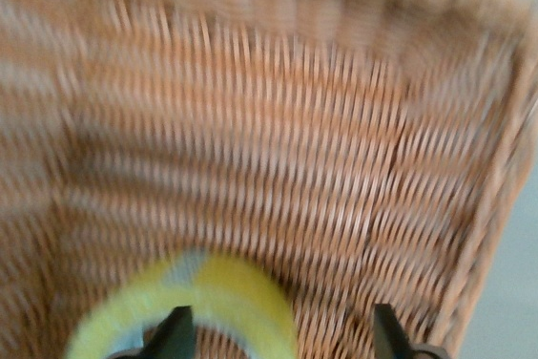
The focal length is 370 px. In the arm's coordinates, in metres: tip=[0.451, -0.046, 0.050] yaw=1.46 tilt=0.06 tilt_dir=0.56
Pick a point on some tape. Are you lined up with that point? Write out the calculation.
Tape: at (243, 300)
Spot straight below the gripper: (284, 276)
Error right in the picture ≈ -0.018 m
Error up in the picture ≈ 0.006 m (measured in the arm's xy plane; from this camera angle, the point appears below the landing spot)
Picture right, in the arm's axes = (cos(yaw), sin(yaw)) = (cos(1.46), sin(1.46)) = (0.111, 0.994)
Picture up, in the arm's axes = (-sin(yaw), cos(yaw)) = (-0.994, 0.111)
Move = error right × picture right + error up × picture up = -0.018 × (0.111, 0.994) + 0.006 × (-0.994, 0.111) = (-0.008, -0.017) m
New position = tip + move = (0.451, -0.046) + (-0.008, -0.017) = (0.443, -0.063) m
Distance to move = √((-0.008)² + (-0.017)²) = 0.019 m
Lined up (within 0.02 m)? 0.019 < 0.02, so yes
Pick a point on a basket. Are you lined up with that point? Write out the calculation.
Basket: at (333, 144)
Spot straight below the gripper: (284, 276)
Error right in the picture ≈ 0.028 m
Error up in the picture ≈ 0.073 m
Picture right, in the arm's axes = (cos(yaw), sin(yaw)) = (cos(1.46), sin(1.46)) = (0.111, 0.994)
Picture up, in the arm's axes = (-sin(yaw), cos(yaw)) = (-0.994, 0.111)
Move = error right × picture right + error up × picture up = 0.028 × (0.111, 0.994) + 0.073 × (-0.994, 0.111) = (-0.069, 0.036) m
New position = tip + move = (0.451, -0.046) + (-0.069, 0.036) = (0.382, -0.010) m
Distance to move = √((-0.069)² + 0.036²) = 0.078 m
Lined up (within 0.02 m)? 0.078 ≥ 0.02, so no
